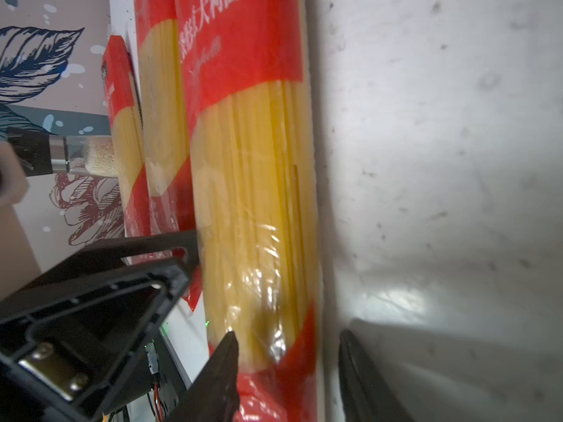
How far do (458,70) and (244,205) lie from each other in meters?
0.077

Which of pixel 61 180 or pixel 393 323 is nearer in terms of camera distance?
pixel 393 323

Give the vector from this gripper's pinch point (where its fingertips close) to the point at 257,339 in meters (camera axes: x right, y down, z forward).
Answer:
(-0.012, 0.000, 0.002)

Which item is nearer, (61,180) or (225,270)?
(225,270)

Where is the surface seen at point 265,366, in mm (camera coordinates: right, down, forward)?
(-6, 59, 97)

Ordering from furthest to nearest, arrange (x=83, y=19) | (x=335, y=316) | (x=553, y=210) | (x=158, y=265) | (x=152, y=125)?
(x=83, y=19)
(x=152, y=125)
(x=158, y=265)
(x=335, y=316)
(x=553, y=210)

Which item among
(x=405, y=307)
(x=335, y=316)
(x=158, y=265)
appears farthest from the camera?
(x=158, y=265)

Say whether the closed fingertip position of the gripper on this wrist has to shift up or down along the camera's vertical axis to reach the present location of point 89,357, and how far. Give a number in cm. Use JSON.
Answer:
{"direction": "down", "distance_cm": 1.8}

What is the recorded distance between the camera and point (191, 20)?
10.5cm

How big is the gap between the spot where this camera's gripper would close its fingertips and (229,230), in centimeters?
4.8

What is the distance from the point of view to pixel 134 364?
126mm

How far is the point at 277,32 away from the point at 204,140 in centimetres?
5.0

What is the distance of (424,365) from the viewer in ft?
0.243

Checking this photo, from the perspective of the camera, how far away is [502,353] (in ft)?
0.194

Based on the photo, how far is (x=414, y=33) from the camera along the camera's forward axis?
2.61 inches

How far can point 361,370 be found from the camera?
72mm

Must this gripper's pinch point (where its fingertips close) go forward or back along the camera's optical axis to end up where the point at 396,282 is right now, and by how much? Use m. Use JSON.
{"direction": "back", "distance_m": 0.017}

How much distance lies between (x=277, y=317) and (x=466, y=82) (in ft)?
0.299

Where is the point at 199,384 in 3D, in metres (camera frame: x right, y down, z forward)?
(-0.023, 0.046, 0.069)

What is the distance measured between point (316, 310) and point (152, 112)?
18.2 centimetres

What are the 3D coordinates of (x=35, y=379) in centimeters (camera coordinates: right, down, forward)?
(-10.7, 6.9, 10.8)

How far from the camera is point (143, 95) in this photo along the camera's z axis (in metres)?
0.199

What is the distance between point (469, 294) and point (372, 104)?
0.198 feet

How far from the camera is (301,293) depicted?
9.0cm

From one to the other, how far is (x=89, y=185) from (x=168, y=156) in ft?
1.503

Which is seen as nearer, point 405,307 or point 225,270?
point 405,307

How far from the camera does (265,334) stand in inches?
3.76
